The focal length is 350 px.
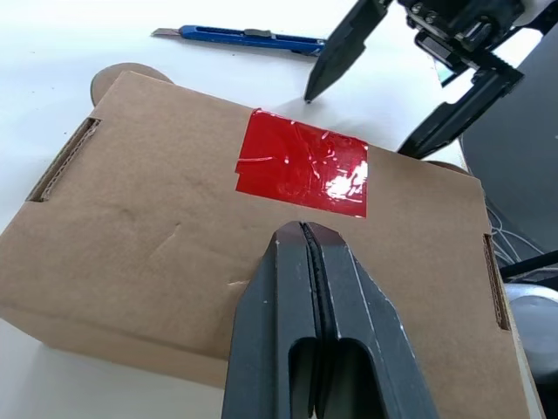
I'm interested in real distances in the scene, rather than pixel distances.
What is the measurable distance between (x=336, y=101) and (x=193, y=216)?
0.170 meters

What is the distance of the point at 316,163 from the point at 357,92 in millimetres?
142

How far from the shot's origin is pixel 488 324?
0.108 m

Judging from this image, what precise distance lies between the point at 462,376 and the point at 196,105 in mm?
126

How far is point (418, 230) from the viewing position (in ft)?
0.411

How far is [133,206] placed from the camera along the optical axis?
4.02 inches

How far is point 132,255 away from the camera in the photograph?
3.68 inches

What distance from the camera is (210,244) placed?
0.100 m

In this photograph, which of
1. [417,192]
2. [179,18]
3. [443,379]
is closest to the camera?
[443,379]

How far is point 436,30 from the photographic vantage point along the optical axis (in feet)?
0.554

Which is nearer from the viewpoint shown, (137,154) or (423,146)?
(137,154)

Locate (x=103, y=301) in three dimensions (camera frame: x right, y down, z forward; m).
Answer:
(-0.044, 0.023, 0.085)

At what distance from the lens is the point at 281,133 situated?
0.135m

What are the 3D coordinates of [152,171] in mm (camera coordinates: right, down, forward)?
(-41, -13, 111)

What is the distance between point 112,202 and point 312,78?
0.546ft

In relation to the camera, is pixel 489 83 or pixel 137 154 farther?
pixel 489 83

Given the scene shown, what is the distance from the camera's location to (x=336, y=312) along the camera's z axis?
0.204 feet
